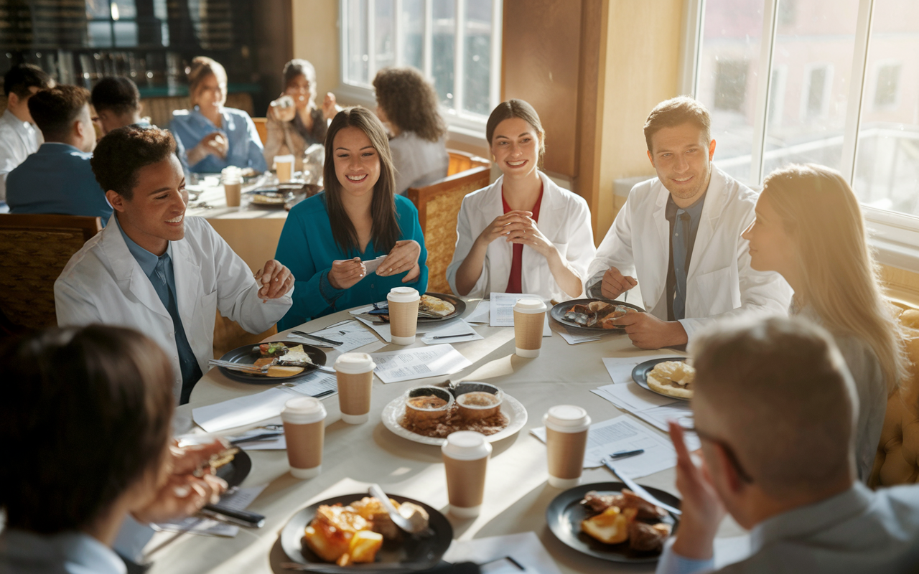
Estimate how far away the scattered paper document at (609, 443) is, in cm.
149.3
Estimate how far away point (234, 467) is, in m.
1.36
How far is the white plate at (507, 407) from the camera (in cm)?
157.6
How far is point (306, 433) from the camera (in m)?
1.35
